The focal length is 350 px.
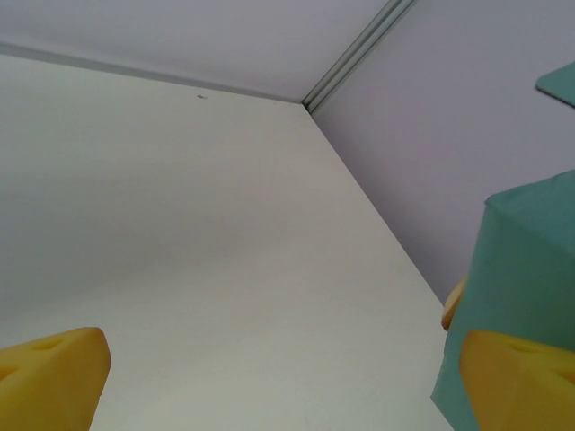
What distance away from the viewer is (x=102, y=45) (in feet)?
1.553

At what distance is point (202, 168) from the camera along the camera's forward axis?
474 millimetres

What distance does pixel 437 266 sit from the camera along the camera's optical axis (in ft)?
2.414

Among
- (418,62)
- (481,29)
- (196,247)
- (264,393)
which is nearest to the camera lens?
(264,393)

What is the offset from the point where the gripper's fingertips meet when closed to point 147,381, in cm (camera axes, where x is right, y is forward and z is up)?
(-11.2, 18.9, -9.9)

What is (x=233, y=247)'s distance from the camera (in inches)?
16.76

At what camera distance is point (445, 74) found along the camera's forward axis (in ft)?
2.234

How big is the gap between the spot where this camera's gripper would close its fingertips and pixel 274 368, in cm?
29.6

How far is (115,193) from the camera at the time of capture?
0.366m

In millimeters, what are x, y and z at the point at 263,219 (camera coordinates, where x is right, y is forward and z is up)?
(-29, 492, -6)

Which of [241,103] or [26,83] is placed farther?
[241,103]

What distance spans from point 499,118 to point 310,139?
351mm

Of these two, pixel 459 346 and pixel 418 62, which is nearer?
pixel 459 346

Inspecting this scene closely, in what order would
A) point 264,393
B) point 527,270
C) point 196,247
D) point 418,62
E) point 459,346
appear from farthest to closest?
point 418,62
point 196,247
point 264,393
point 459,346
point 527,270

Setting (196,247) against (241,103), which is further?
(241,103)

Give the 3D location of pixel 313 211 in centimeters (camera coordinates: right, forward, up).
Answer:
(4.7, 58.2, 0.7)

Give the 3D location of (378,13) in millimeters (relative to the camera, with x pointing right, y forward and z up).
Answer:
(196, 724, 418)

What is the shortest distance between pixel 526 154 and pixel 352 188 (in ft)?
1.022

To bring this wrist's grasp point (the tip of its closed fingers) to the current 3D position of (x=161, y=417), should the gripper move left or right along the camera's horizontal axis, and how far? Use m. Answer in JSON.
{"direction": "left", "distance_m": 0.098}

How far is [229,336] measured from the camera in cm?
35.2

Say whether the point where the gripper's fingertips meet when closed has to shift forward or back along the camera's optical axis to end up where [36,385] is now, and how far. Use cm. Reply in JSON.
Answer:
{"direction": "back", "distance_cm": 2.6}

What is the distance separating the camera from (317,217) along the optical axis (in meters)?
0.578

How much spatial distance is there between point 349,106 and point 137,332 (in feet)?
2.261

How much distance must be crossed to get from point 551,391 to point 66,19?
546mm

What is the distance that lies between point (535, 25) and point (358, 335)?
1.924 ft

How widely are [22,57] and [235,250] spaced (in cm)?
33.3

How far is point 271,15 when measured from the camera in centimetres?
58.0
